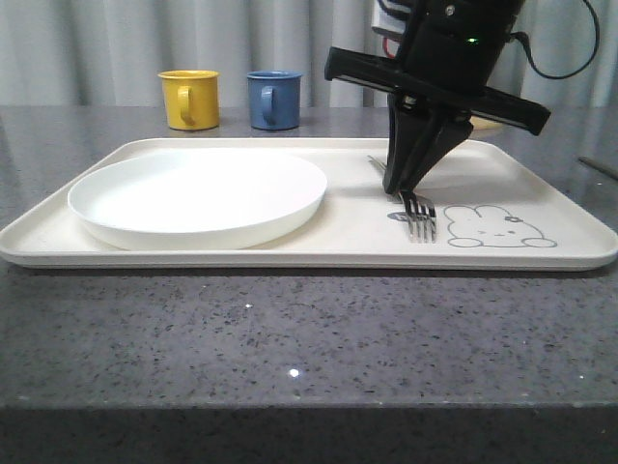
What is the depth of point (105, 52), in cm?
80.4
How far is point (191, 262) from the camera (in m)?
0.267
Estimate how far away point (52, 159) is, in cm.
80.5
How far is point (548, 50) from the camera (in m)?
0.744
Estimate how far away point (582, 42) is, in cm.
81.0
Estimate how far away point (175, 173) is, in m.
0.423
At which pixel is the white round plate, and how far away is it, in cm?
(119, 196), 38.1 cm
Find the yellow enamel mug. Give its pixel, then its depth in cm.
(191, 97), 58.9 cm
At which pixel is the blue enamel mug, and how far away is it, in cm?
(274, 96), 59.4 cm
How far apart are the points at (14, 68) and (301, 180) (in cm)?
61.5
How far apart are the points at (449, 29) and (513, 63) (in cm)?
59.5
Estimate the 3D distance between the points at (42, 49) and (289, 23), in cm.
38.7
